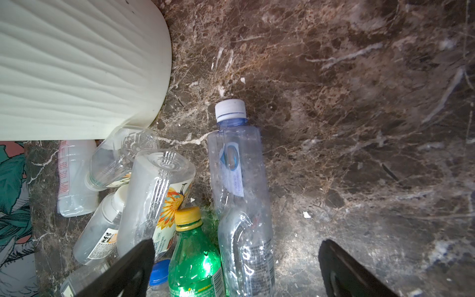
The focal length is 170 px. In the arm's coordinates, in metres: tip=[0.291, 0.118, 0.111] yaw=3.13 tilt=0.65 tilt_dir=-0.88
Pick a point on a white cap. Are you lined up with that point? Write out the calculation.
White cap: at (230, 108)
Going straight down, the gripper lands at: (271, 209)
Error right in the picture ~ -0.035 m
Error up in the picture ~ 0.092 m
Picture right, in the arm's axes = (cos(yaw), sin(yaw)) = (cos(3.13), sin(3.13)) = (-1.000, 0.012)
Picture up, in the arm's axes = (-sin(yaw), cos(yaw)) = (-0.012, -1.000)
Move = error right * picture right + error up * picture up = -0.035 * (-1.000, 0.012) + 0.092 * (-0.012, -1.000) = (0.034, -0.092) m
New position = tip + move = (0.291, 0.118) + (0.034, -0.092) = (0.325, 0.026) m
Length of the move = sqrt(0.034**2 + (-0.092)**2) = 0.098 m
Lined up (within 0.02 m)? 0.098 >= 0.02, so no
